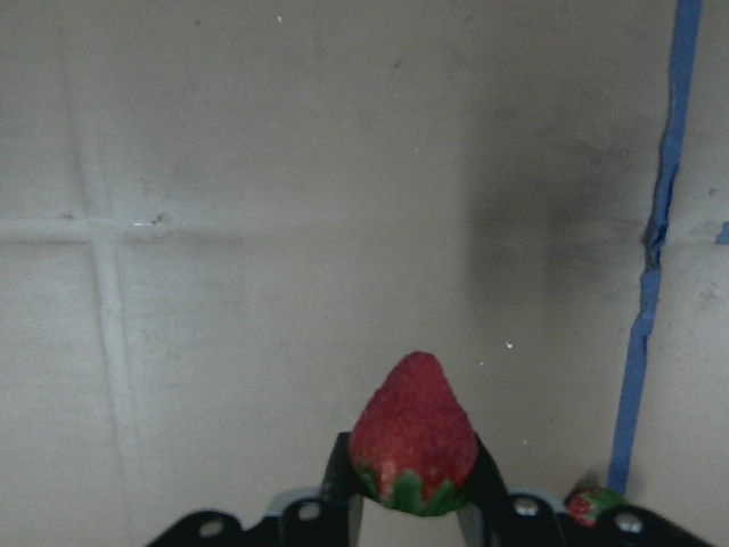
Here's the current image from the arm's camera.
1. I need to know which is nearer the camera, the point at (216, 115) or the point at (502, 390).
point at (216, 115)
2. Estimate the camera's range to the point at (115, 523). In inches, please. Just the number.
10.3
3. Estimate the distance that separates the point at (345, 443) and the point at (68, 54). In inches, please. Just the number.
7.0
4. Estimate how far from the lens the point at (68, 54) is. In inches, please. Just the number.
7.9
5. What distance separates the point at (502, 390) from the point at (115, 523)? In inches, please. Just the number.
7.9
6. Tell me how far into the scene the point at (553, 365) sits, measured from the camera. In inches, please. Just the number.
9.6
